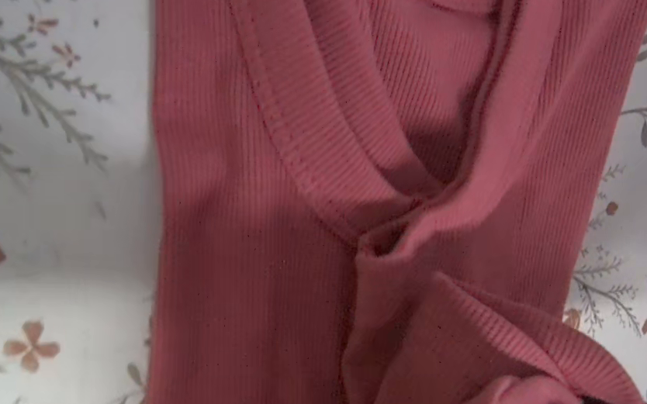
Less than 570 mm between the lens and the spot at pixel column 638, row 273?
Yes
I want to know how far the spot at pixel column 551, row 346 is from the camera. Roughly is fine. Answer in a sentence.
Relative to the camera, the spot at pixel column 551, row 346 sits at a depth of 135 mm.
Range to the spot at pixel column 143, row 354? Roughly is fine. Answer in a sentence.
From the lens, the spot at pixel column 143, row 354 is about 136 mm away.
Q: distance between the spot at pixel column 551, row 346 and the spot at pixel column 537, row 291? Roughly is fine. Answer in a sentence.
Measured in 3D, the distance from the spot at pixel column 551, row 346 to the spot at pixel column 537, row 291 is 66 mm.
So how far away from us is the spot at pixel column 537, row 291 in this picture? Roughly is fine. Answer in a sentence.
From where the picture was taken, the spot at pixel column 537, row 291 is about 198 mm away.
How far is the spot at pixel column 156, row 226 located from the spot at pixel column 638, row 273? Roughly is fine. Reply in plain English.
Straight-line distance, the spot at pixel column 156, row 226 to the spot at pixel column 638, row 273: 214 mm.
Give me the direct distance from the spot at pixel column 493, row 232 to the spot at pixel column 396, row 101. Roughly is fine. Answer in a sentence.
The distance separating the spot at pixel column 493, row 232 and the spot at pixel column 396, row 101 is roughly 55 mm.
